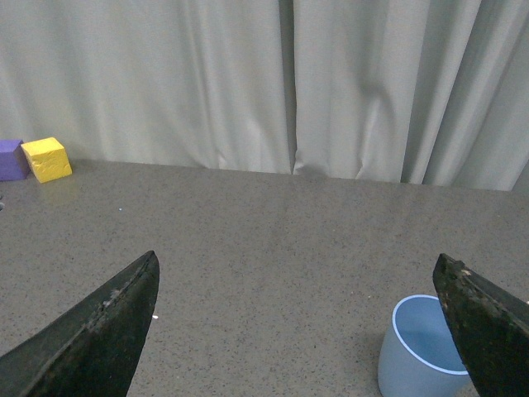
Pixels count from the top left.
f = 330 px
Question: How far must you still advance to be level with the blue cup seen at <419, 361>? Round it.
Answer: Roughly 3 in ahead of the tips.

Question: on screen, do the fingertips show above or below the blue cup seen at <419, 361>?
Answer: The fingertips appear above the blue cup seen at <419, 361> in the image.

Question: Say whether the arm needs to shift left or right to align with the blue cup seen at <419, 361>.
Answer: Right for the blue cup seen at <419, 361>.

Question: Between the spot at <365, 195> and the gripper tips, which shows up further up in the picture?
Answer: In the picture, the spot at <365, 195> appears further up.

